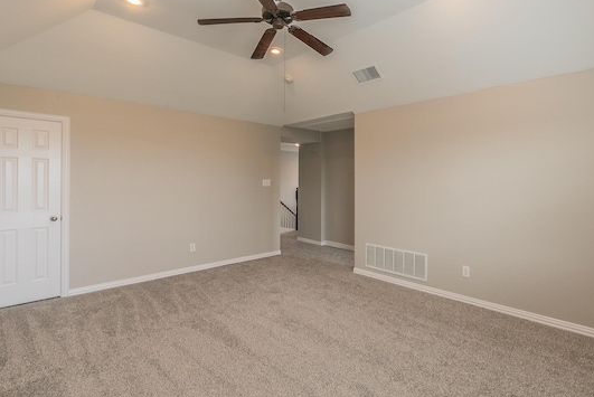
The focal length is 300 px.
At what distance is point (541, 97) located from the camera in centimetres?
284

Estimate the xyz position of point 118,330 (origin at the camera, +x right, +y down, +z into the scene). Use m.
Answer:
(-1.72, 1.28, 3.06)

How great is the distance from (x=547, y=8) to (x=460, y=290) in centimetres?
301

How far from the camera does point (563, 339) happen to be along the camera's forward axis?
2.58m

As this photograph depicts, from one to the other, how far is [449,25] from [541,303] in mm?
2991

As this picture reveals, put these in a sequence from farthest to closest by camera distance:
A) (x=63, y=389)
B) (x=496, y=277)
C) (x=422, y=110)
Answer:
(x=422, y=110)
(x=496, y=277)
(x=63, y=389)

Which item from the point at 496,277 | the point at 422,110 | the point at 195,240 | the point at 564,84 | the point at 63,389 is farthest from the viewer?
the point at 195,240

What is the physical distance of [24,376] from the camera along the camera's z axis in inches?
93.9

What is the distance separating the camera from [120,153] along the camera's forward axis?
4332mm

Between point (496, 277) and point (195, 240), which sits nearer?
point (496, 277)

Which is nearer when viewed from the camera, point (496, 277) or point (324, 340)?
point (324, 340)

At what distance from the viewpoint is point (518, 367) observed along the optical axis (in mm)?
2220

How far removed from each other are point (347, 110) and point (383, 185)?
53.1 inches

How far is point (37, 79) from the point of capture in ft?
12.0

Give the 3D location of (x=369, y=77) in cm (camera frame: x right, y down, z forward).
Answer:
(98, -160, 381)

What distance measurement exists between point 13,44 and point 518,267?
226 inches

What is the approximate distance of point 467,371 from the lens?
220cm

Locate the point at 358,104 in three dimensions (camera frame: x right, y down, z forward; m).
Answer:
(0.96, -1.44, 4.43)

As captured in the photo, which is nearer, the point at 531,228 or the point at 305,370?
the point at 305,370

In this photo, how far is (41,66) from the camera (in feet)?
11.5

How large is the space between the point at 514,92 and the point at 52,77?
5.26 meters

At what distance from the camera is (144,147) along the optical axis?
452cm

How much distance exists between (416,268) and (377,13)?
3.13 m
